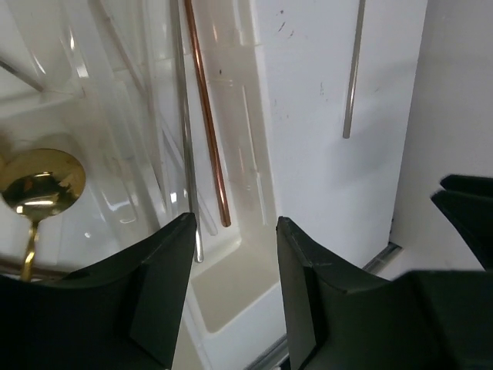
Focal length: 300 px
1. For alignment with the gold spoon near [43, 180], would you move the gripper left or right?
left
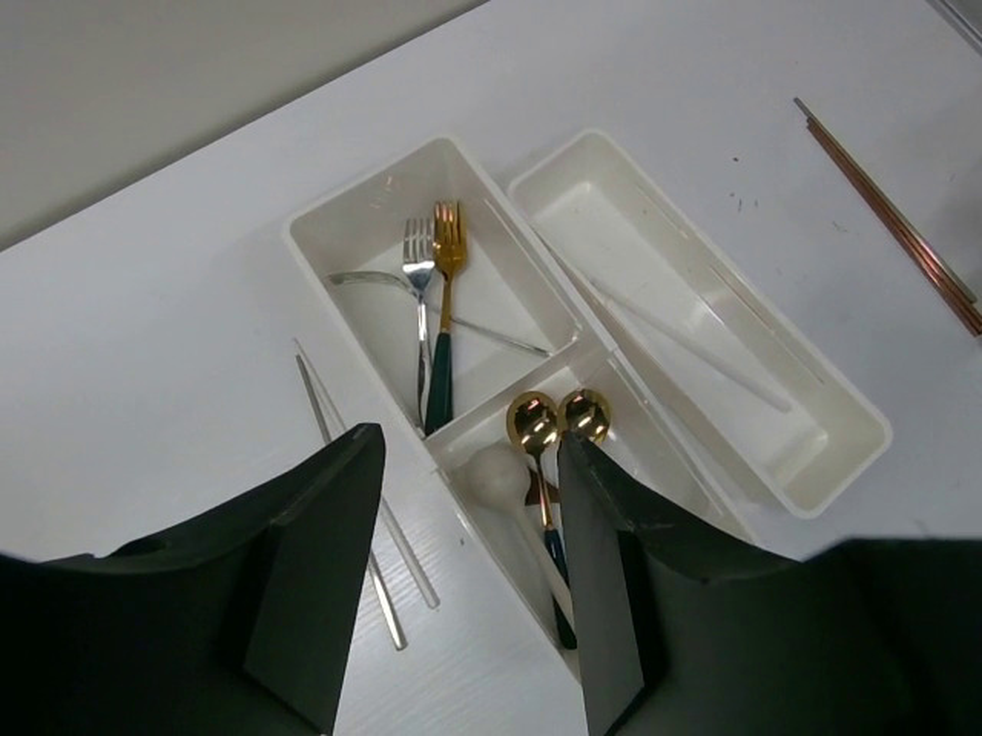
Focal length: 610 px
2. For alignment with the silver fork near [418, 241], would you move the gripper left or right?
left
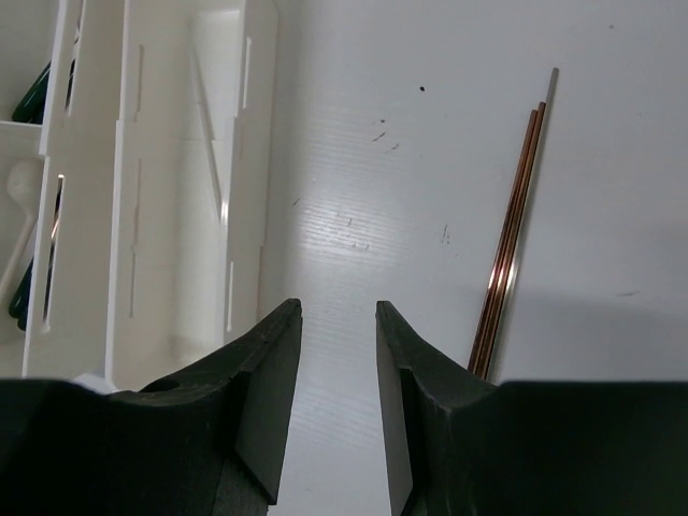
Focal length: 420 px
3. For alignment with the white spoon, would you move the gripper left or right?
left
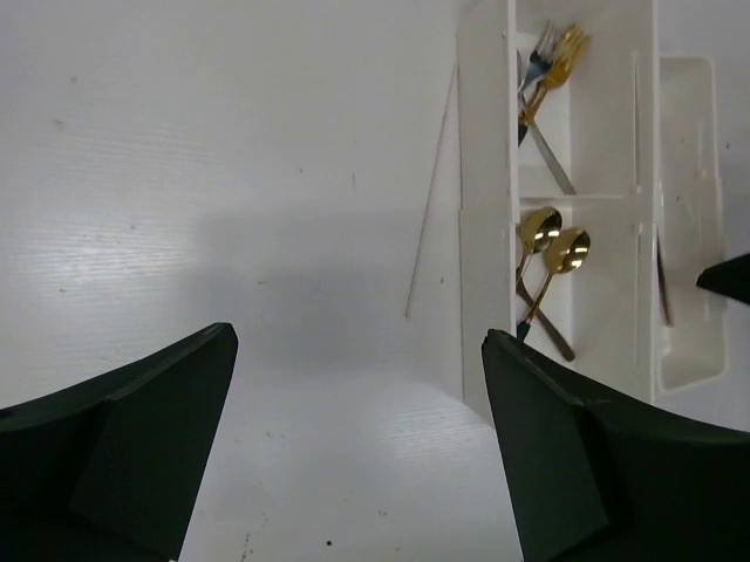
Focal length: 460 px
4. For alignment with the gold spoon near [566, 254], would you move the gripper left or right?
right
